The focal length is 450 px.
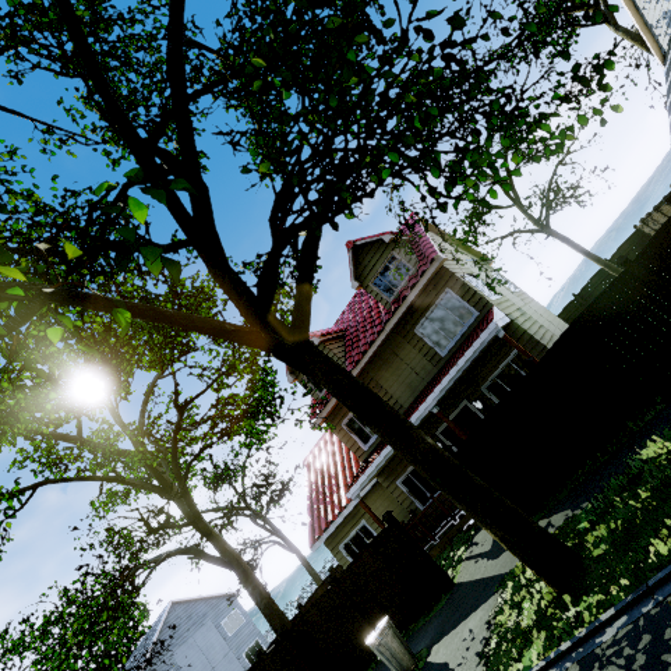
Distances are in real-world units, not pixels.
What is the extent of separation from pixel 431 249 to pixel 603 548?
10762 mm

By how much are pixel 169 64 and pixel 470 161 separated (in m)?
6.94

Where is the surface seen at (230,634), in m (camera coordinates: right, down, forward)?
(-8.85, 25.31, 41.69)

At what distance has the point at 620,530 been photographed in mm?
6301

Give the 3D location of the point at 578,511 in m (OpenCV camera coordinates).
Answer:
(4.30, 3.04, 8.03)

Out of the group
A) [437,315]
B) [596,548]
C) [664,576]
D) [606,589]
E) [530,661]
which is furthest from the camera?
[437,315]

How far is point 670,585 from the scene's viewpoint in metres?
4.86

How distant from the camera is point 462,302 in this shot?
15.0m

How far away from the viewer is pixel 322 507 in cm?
2057

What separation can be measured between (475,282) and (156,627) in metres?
39.8

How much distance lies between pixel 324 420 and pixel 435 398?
591 centimetres

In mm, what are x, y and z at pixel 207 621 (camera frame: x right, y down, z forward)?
(-10819, 24051, 41366)

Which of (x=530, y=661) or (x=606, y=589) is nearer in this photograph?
(x=606, y=589)

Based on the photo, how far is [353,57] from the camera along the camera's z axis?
3835 mm

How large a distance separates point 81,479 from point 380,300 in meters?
14.9

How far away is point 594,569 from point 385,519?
6.25 meters

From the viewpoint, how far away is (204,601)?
139ft

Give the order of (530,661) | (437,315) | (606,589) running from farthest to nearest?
(437,315) > (530,661) > (606,589)

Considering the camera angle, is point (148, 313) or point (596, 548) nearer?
point (148, 313)

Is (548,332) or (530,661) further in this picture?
(548,332)

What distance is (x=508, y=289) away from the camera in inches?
750

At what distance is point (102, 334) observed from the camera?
9.02m

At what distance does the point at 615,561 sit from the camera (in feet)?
19.1
